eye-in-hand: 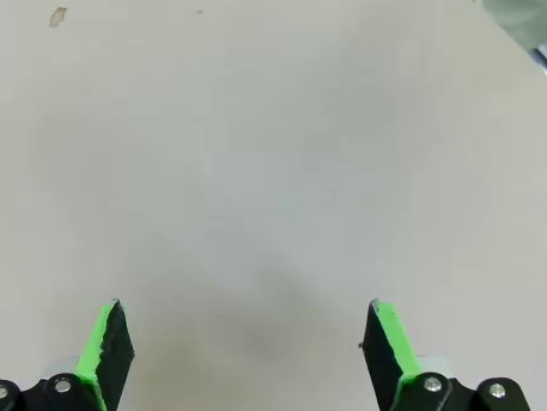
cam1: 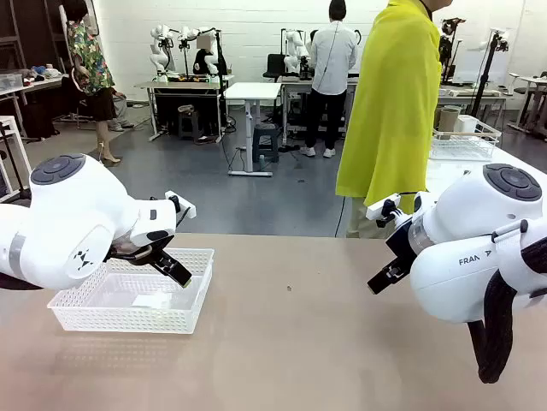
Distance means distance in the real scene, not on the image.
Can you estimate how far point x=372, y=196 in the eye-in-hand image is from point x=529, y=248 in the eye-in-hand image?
Approximately 5.7 inches.
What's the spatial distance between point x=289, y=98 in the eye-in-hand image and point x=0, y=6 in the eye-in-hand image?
Approximately 8.3 inches.
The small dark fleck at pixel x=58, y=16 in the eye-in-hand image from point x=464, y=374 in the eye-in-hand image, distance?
Approximately 14.6 inches.
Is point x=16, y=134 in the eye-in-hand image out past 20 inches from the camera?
No.
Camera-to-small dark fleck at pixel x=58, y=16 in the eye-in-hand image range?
Approximately 9.6 inches.
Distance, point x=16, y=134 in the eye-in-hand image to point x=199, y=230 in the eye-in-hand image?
Approximately 5.0 inches.
